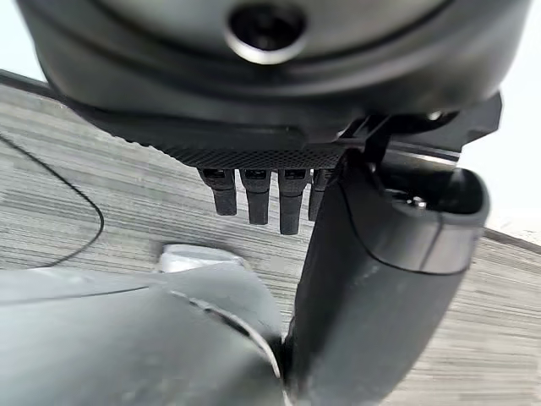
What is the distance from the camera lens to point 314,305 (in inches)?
2.90

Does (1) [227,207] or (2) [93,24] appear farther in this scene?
(1) [227,207]

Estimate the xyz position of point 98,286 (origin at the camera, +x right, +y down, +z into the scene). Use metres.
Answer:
(-0.082, 0.033, 0.115)

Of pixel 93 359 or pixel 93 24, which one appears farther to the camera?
pixel 93 359

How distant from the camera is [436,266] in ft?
0.17

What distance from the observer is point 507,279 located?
0.90 meters

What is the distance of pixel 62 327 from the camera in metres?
0.09

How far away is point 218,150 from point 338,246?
1.90 inches

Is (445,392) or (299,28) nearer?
(299,28)

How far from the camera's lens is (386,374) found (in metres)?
0.07

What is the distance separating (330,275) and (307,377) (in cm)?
4.3

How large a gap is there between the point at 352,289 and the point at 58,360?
90mm

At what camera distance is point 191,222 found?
0.59 metres

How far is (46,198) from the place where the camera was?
0.55 m

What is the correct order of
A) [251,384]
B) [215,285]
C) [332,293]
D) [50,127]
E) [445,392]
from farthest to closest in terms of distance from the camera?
[445,392]
[50,127]
[215,285]
[251,384]
[332,293]

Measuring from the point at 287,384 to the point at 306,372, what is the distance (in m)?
0.03

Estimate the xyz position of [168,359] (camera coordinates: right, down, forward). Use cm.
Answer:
(-4.0, 5.1, 9.0)

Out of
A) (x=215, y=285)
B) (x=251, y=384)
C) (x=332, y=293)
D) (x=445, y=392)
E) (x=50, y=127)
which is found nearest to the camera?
(x=332, y=293)

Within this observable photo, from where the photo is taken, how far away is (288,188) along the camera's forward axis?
0.434 ft

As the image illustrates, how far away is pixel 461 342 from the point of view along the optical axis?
0.82m

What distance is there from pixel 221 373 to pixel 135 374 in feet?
0.09

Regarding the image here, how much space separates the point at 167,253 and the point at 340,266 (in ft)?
1.85

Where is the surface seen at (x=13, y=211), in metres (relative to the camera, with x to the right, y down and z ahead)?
(-0.562, -0.005, 0.529)
